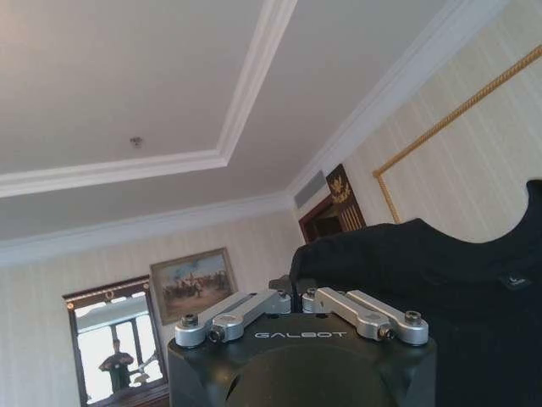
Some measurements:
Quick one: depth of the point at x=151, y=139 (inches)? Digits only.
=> 92.6
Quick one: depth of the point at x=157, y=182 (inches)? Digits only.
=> 107.6
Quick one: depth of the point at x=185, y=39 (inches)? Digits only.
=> 63.5
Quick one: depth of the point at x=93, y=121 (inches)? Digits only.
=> 78.2
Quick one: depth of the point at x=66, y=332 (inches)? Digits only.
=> 112.4
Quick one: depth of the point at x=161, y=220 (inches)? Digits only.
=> 135.8
